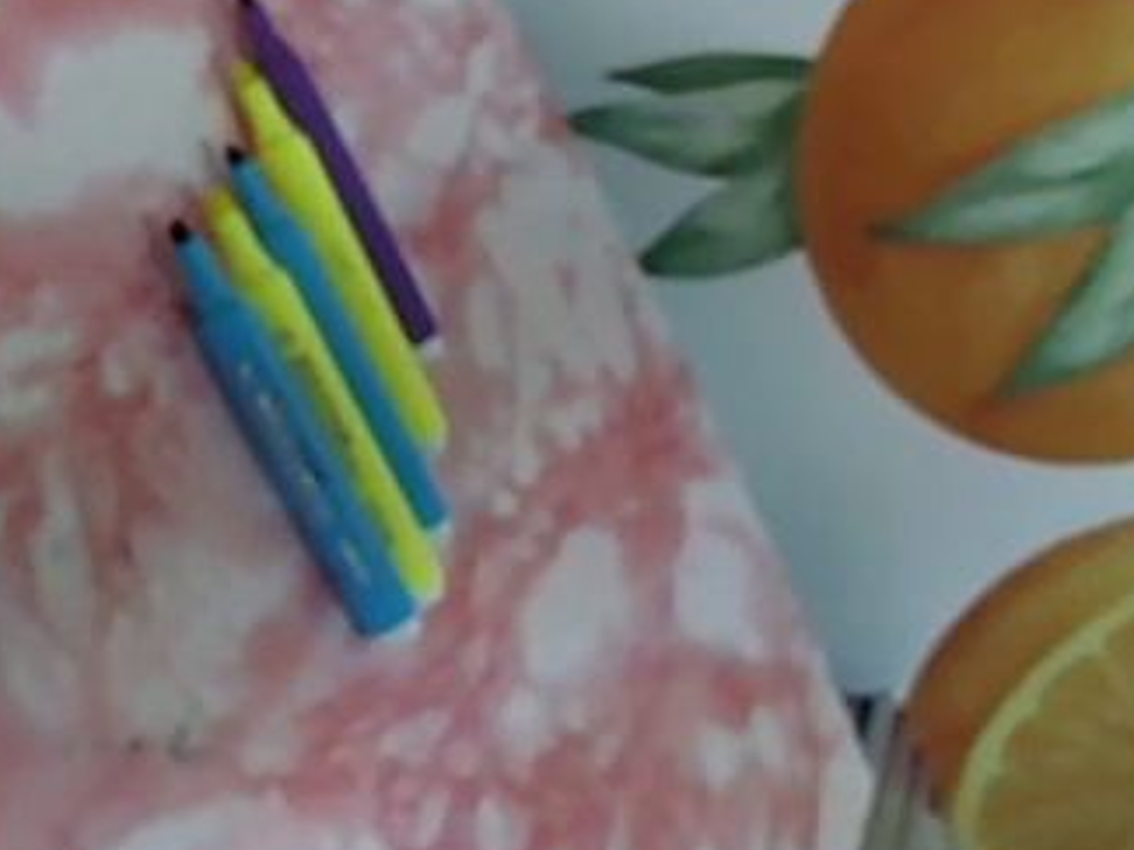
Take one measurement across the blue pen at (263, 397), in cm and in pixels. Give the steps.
Real span: about 11.8 cm
Opposite edges: (172, 228), (390, 631)
Apparent span = sqrt((390 - 172)^2 + (631 - 228)^2) = 458 px
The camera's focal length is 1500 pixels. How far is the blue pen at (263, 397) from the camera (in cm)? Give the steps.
Distance from the camera = focal length * real span / apparent span = 1500 * 11.8 / 458 = 38.6 cm
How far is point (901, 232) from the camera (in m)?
0.631
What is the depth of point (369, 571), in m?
0.382
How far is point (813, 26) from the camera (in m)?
0.611
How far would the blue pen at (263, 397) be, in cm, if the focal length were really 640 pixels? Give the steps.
Distance from the camera = focal length * real span / apparent span = 640 * 11.8 / 458 = 16.5 cm
